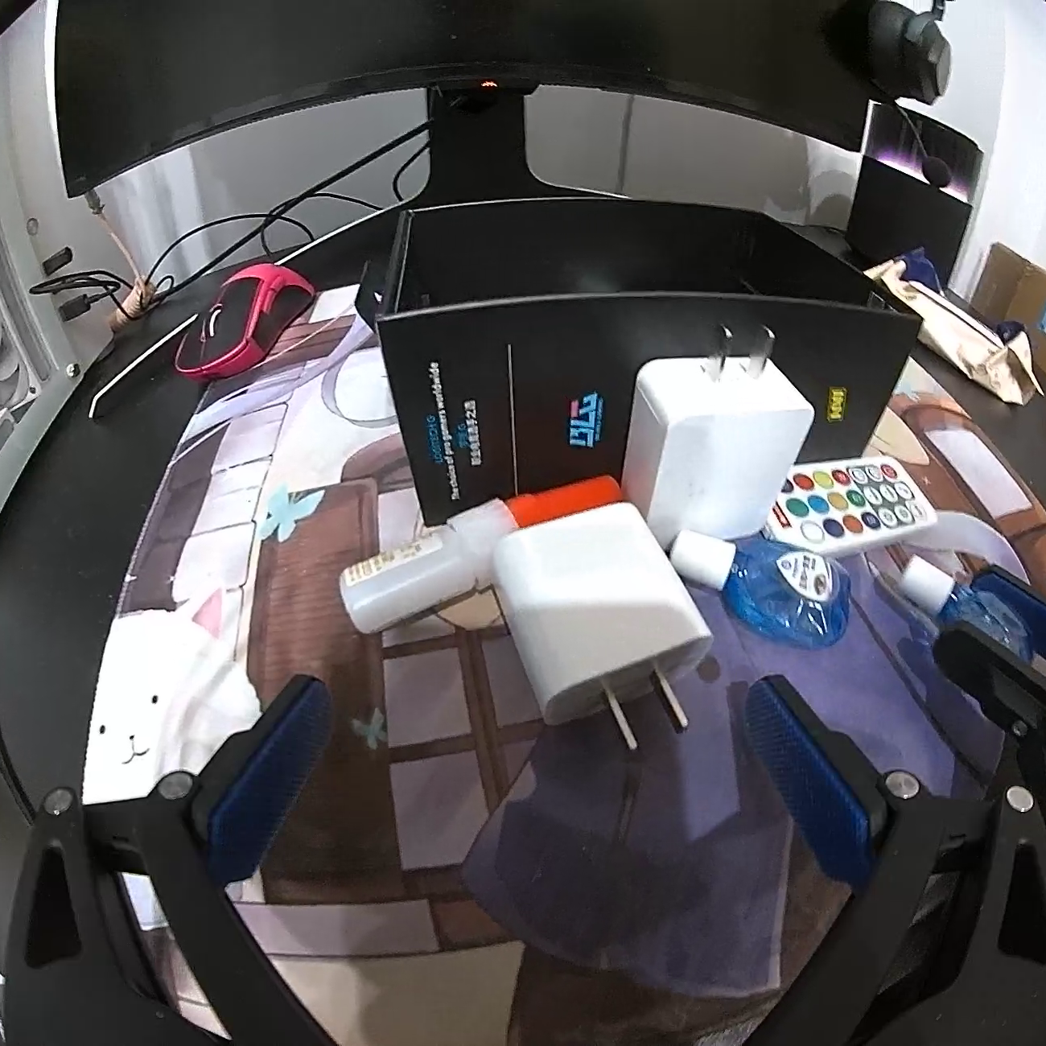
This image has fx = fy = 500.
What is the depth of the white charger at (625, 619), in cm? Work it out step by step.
Real span ≈ 4.1 cm
Edge pixels: (522, 660), (689, 595)
Span in pixels = √((689 - 522)² + (660 - 595)²) = 179 px
Depth = focal length · real span / span in pixels = 500 · 4.1 / 179 = 11.5 cm
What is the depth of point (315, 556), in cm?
15.0
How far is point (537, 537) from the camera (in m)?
0.119
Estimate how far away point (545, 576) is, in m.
0.113
